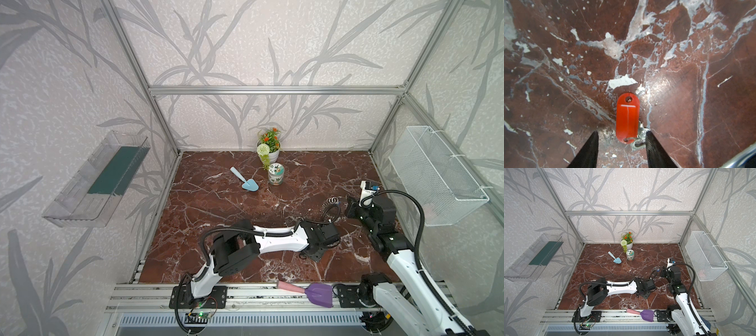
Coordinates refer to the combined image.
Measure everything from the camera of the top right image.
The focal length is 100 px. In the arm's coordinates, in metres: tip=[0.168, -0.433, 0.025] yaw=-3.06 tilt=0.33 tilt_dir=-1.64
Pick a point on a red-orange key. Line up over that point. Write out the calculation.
Red-orange key: at (626, 116)
Spot straight below the gripper: (621, 133)
Offset right in the picture: about 0.005 m
Offset up in the picture: about 0.017 m
Picture right, in the arm's axes = (cos(yaw), sin(yaw)) = (cos(-3.06), sin(-3.06)) = (-0.997, -0.082)
Picture up, in the arm's axes = (-sin(yaw), cos(yaw)) = (0.082, -0.997)
Move = offset right * picture right + offset up * picture up = 0.005 * (-0.997, -0.082) + 0.017 * (0.082, -0.997) = (-0.004, -0.017) m
Target = tip + move = (0.168, -0.433) + (-0.004, -0.017) = (0.164, -0.450) m
Length of the move = sqrt((-0.004)^2 + (-0.017)^2) = 0.017 m
Lined up already (within 0.02 m)? 0.017 < 0.02, so yes
